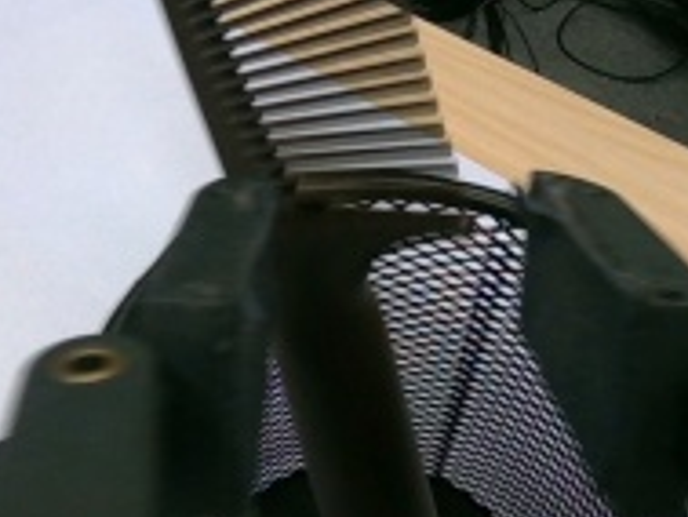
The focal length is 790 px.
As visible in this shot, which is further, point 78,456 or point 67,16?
point 67,16

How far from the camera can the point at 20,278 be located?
0.802 ft

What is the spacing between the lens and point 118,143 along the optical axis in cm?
29.0

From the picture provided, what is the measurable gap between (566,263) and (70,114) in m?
0.259

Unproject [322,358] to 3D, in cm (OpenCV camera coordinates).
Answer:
(-0.3, 1.2, 10.1)

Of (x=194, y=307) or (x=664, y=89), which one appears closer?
(x=194, y=307)

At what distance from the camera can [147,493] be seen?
51mm

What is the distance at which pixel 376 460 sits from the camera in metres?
0.102

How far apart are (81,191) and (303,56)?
0.189 metres

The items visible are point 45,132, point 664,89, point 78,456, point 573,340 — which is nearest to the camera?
point 78,456

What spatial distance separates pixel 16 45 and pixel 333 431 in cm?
29.1

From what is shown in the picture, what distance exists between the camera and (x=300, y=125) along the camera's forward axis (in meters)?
0.107

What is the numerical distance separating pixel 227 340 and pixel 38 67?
291mm

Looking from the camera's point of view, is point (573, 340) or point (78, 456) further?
point (573, 340)

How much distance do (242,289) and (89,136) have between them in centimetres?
24.1

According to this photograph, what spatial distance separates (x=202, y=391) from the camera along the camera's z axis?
71 millimetres

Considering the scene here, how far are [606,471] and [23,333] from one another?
194 mm

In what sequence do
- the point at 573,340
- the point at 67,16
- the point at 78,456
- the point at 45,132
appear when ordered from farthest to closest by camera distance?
the point at 67,16 → the point at 45,132 → the point at 573,340 → the point at 78,456

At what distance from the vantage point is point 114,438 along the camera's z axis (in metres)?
0.056

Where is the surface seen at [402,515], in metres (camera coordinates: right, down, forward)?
(0.007, 0.032, 0.104)

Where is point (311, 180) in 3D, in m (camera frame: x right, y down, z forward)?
(-0.004, -0.010, 0.104)

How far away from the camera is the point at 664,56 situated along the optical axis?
1.610 m

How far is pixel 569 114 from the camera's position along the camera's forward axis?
1.134 ft
